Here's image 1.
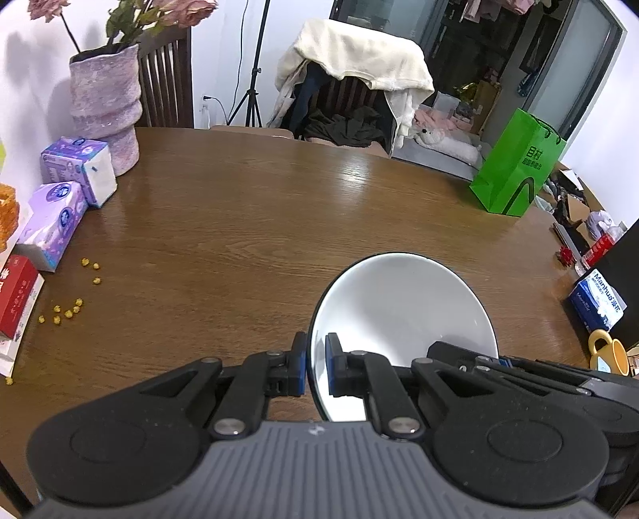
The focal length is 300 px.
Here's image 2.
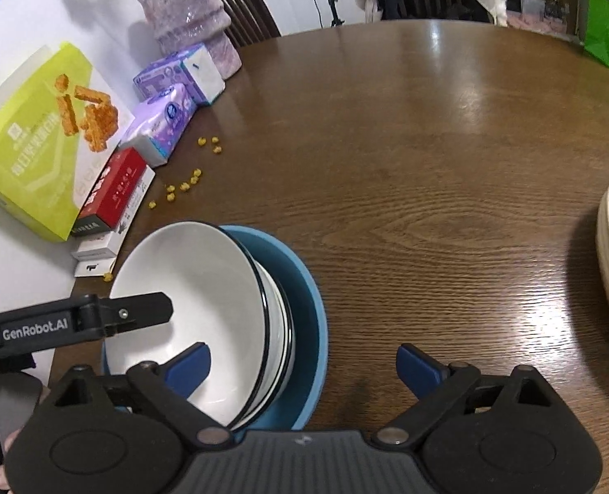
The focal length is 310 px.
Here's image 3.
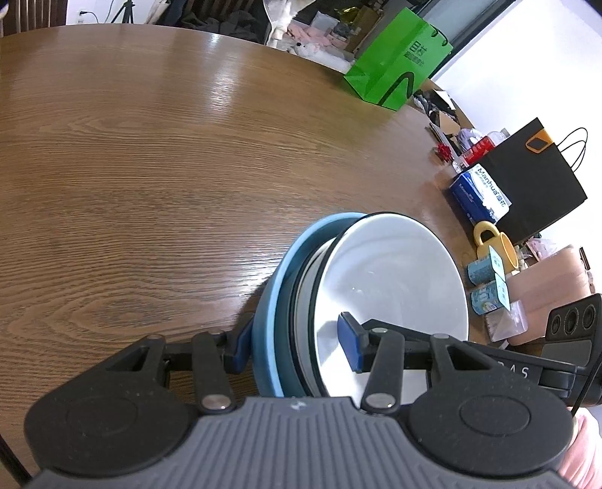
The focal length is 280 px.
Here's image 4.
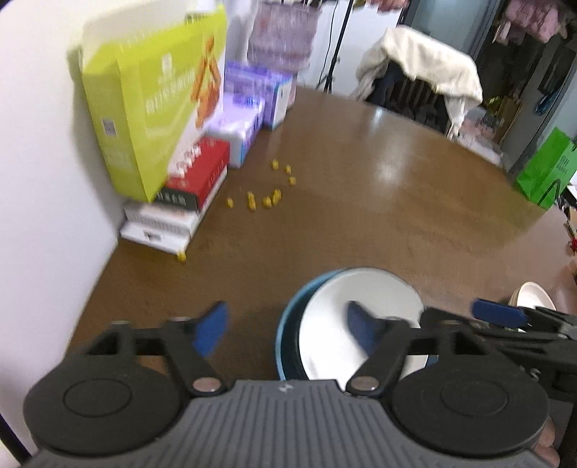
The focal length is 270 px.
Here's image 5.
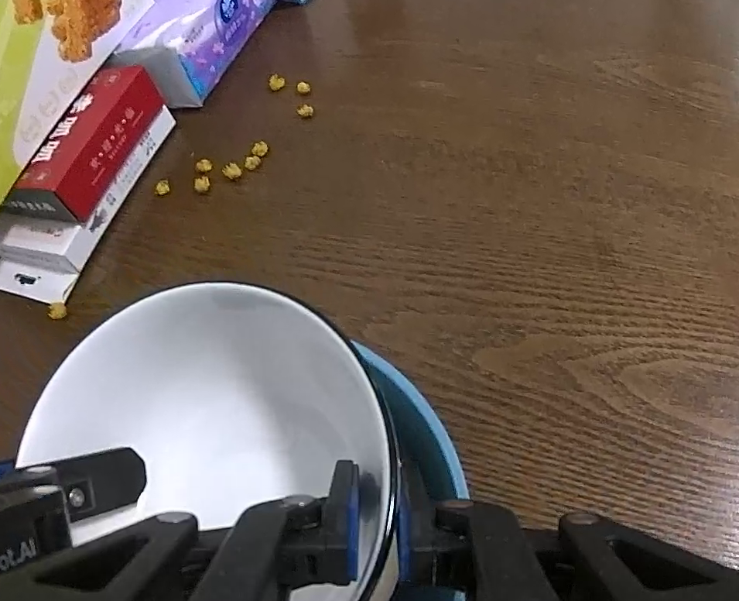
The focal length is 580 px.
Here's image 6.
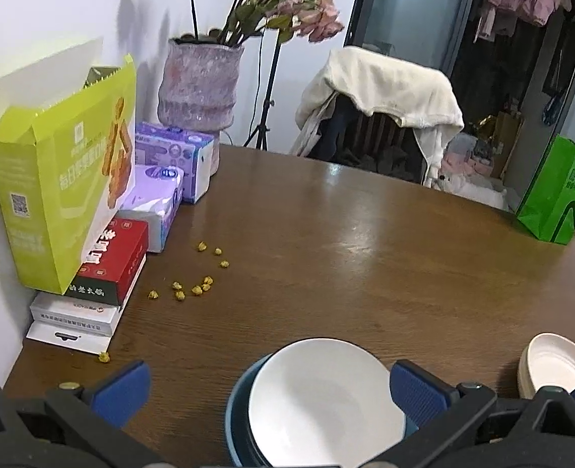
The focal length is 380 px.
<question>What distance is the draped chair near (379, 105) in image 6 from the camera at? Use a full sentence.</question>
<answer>The scene depth at the draped chair near (379, 105) in image 6 is 148.6 cm.</answer>
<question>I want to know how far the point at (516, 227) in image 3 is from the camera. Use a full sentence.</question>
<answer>Relative to the camera, the point at (516, 227) in image 3 sits at a depth of 57.5 cm.</answer>
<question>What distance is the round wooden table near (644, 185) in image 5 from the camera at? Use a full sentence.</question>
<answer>The distance from the camera to the round wooden table near (644, 185) in image 5 comes out to 29.4 cm.</answer>
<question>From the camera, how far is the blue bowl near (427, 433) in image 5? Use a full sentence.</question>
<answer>The estimated depth of the blue bowl near (427, 433) in image 5 from the camera is 16.3 cm.</answer>
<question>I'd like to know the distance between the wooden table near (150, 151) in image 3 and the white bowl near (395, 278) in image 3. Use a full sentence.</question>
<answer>Measured point to point, the wooden table near (150, 151) in image 3 and the white bowl near (395, 278) in image 3 are 28.1 cm apart.</answer>
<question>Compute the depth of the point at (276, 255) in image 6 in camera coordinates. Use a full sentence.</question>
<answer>The photo places the point at (276, 255) in image 6 at a depth of 52.8 cm.</answer>
